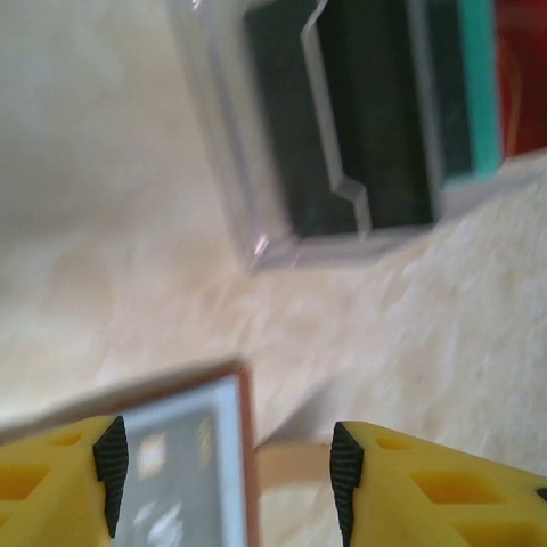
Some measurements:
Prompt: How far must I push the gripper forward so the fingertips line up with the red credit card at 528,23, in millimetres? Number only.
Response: 115

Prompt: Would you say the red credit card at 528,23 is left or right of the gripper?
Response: right

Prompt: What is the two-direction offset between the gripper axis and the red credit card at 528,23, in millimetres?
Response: right 107; up 84

